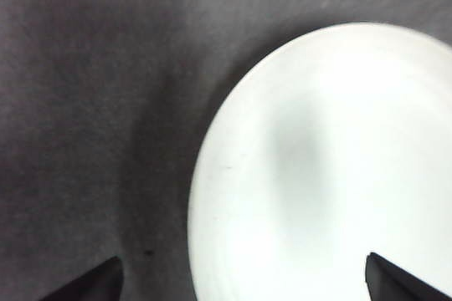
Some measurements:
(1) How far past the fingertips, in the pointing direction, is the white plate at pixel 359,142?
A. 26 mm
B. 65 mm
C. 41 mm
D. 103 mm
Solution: D. 103 mm
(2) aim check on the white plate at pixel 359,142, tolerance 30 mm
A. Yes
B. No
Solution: B. No
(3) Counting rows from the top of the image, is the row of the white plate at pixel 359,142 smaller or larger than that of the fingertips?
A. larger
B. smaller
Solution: B. smaller
